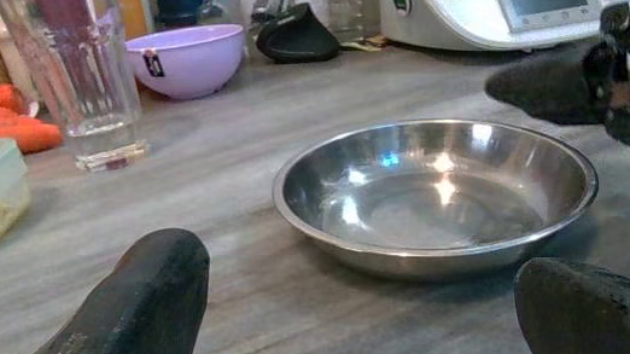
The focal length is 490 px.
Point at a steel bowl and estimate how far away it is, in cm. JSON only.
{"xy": [413, 199], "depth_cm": 28.3}
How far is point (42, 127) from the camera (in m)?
0.438
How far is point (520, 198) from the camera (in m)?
0.272
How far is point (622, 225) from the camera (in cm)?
24.3
